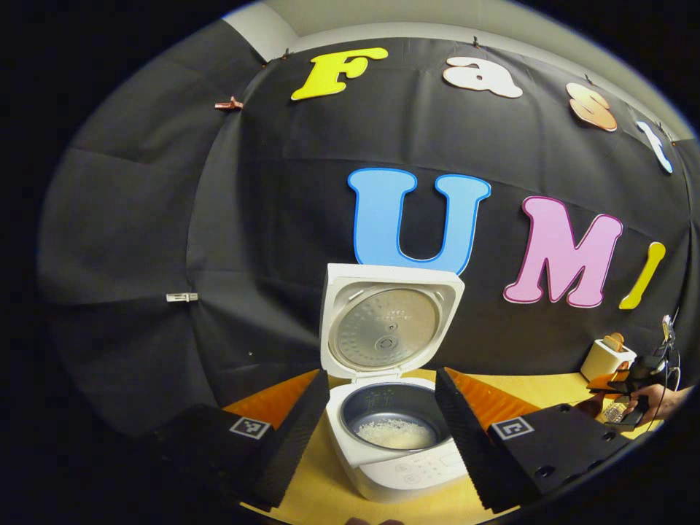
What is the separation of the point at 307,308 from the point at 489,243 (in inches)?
21.45

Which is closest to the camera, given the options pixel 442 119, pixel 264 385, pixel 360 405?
pixel 360 405

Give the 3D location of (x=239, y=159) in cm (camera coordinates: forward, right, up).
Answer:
(62.7, -36.7, 37.2)

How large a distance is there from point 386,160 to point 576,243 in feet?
1.81

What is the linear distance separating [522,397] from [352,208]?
0.81 metres

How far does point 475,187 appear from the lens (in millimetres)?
459

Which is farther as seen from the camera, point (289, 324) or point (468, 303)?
point (289, 324)

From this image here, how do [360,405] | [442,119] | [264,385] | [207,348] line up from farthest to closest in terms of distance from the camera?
[264,385]
[207,348]
[442,119]
[360,405]

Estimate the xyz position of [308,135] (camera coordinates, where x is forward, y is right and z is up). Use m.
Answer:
(0.555, -0.126, 0.394)

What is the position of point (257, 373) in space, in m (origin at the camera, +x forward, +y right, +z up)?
(0.718, -0.354, -0.450)

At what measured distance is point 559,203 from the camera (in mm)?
386

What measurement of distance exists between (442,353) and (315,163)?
2.297 feet

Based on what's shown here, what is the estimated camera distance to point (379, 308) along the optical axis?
0.36m

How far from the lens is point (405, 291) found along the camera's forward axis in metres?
0.35

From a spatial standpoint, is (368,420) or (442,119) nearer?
(368,420)

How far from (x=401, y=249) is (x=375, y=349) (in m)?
0.28

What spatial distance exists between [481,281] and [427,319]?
225 millimetres

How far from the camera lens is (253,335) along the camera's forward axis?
71.5cm

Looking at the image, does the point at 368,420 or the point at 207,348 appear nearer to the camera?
the point at 368,420

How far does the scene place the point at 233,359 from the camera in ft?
2.23

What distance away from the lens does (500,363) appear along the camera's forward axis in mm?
549

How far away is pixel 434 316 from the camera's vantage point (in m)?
0.39

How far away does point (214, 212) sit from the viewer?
2.045 feet
